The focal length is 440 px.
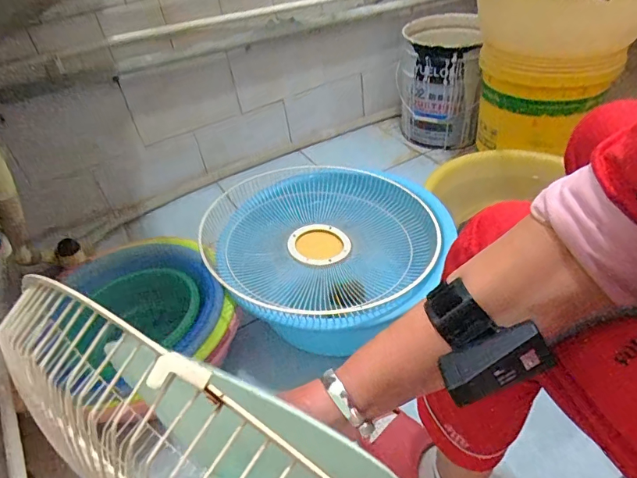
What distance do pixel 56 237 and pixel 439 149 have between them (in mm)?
1086

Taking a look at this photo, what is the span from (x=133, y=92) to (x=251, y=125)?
0.36m

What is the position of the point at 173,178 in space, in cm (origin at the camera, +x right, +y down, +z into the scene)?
(-41.2, -17.2, 126.5)

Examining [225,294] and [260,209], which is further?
[260,209]

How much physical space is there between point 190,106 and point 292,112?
322 millimetres

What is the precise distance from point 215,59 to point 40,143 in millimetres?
468

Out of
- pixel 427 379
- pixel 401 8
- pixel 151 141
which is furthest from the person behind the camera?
pixel 401 8

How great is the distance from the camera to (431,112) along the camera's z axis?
128.8cm

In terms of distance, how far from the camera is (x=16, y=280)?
944 millimetres

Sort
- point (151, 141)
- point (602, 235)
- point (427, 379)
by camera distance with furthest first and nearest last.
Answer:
point (151, 141) → point (427, 379) → point (602, 235)

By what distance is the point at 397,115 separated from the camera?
5.091 ft

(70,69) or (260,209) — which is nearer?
(260,209)

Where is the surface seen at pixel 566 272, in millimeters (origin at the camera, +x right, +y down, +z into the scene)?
(170, 23, 304)

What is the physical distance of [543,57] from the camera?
3.268 ft

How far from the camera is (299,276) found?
2.647 feet

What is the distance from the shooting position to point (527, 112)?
1017 millimetres

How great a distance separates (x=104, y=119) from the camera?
103.3 centimetres

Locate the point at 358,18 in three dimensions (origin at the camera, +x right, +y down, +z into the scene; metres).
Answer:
(0.119, -0.655, 1.318)

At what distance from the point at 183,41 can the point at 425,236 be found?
0.76 m

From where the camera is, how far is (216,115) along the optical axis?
1289 mm

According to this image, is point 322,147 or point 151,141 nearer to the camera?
point 151,141

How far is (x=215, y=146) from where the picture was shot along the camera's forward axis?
1.28 meters

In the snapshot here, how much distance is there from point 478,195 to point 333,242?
0.41m
